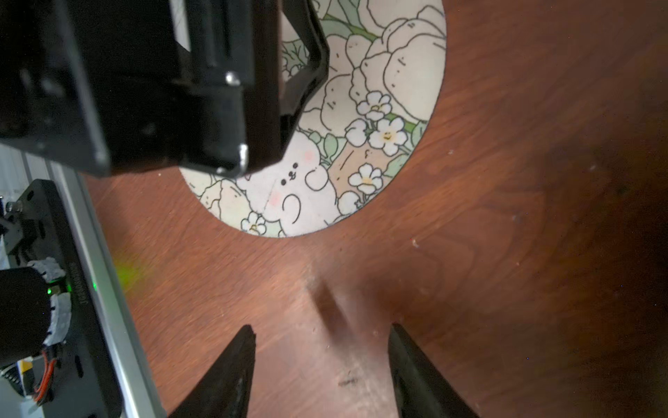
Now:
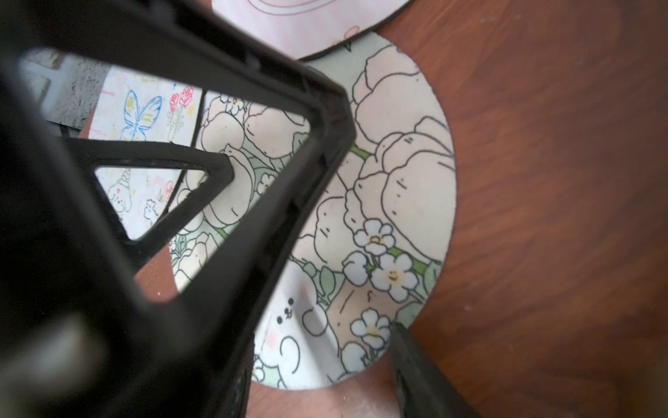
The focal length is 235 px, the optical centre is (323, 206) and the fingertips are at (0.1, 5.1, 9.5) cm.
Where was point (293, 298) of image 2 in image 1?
[298, 162]
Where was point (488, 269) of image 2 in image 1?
[470, 121]
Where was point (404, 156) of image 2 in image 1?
[406, 38]
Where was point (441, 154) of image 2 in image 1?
[436, 36]
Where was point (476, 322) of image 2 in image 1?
[456, 162]
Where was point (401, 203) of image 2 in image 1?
[400, 77]
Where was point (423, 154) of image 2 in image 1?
[422, 36]
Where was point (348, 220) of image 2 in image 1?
[353, 93]
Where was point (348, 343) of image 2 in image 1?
[344, 192]
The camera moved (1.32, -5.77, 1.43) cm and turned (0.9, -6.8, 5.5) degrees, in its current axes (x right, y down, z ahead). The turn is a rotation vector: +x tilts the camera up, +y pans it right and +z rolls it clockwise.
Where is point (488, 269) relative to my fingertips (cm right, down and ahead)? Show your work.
Match in image 1: (470, 121)
Lens distortion: small
Corrected for the turn = (470, 121) rotated by (-0.9, 6.8, -5.5) degrees = (501, 102)
Parallax in y = 102 - 269 = -167 px
Pixels from centre = 102 - 206 = -104 px
Depth = (focal length · move down - pixels from centre · move ahead) / parallax = (235 · (-5.77) - (-104) · 1.43) / (-167) = (-1355.95 - (-148.72)) / (-167) = -1207.23 / (-167) = 7.2 cm
Right of the camera = (x - centre x) · depth / focal length = (488 - 323) · 7.2 / 235 = 5.1 cm
Down from the camera = (y - centre y) · depth / focal length = (269 - 206) · 7.2 / 235 = 1.9 cm
From the fingertips = (right, down, depth) - fingertips = (5.1, 1.9, 7.2) - (0.1, 5.1, 9.5) = (5.0, -3.2, -2.3) cm
Would the fingertips close on that exact spot? no
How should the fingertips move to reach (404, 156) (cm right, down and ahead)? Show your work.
Match in image 1: (406, 38)
Lens distortion: small, but non-square pixels can throw off triangulation
Depth ≈ 9.3 cm
Right of the camera ≈ 3.2 cm
Down from the camera ≈ -1.8 cm
From the fingertips = (right, down, depth) - fingertips = (3.2, -1.8, 9.3) - (0.1, 5.1, 9.5) = (3.1, -6.9, -0.2) cm
Would the fingertips close on that exact spot? no
